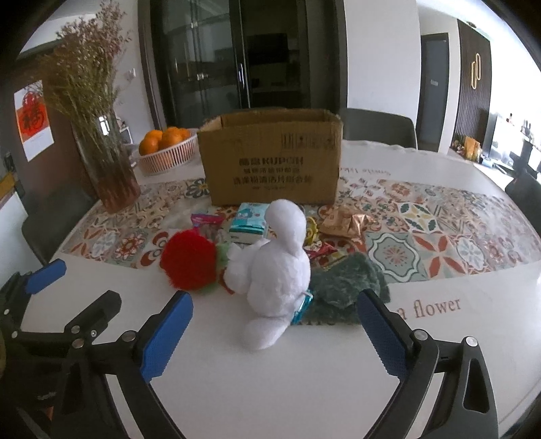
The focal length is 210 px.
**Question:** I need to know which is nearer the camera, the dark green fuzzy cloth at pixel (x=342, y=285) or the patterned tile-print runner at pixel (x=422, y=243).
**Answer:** dark green fuzzy cloth

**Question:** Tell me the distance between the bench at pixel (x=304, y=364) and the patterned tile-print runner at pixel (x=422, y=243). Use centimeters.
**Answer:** 26.8

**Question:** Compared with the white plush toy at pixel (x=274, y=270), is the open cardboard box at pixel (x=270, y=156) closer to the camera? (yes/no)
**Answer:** no

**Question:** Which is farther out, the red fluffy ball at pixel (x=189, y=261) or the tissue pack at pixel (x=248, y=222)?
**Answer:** tissue pack

